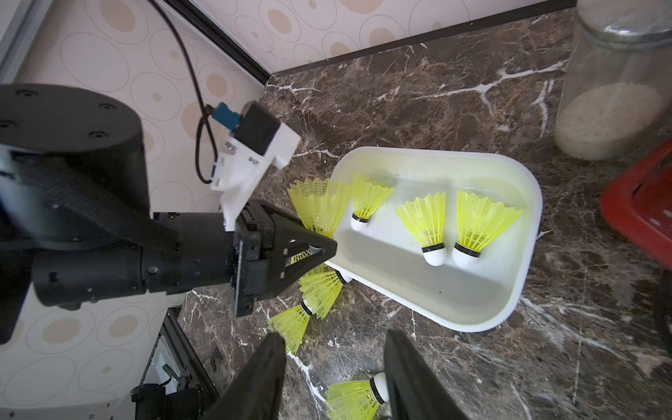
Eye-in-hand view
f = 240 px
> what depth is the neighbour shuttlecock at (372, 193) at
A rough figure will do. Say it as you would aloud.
thirty-three centimetres
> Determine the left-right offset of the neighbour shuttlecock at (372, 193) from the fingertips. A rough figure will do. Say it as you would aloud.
right: five centimetres
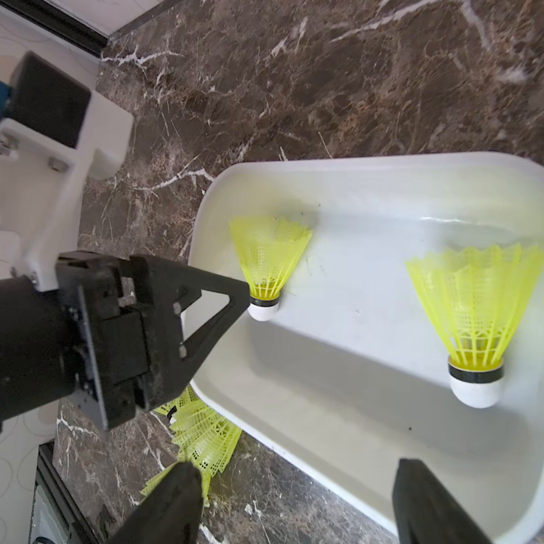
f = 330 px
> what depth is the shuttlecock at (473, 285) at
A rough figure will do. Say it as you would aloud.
sixteen centimetres
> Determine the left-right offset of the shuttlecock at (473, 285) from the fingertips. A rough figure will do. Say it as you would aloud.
right: eight centimetres
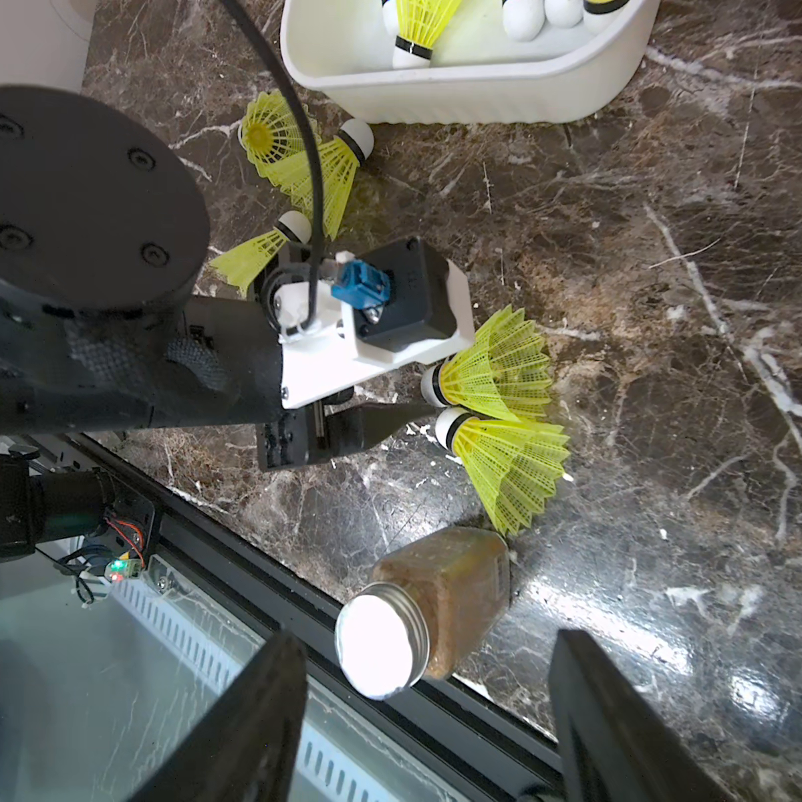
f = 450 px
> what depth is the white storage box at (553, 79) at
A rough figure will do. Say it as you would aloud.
twenty-three centimetres
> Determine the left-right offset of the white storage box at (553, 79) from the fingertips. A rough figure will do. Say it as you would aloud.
right: six centimetres
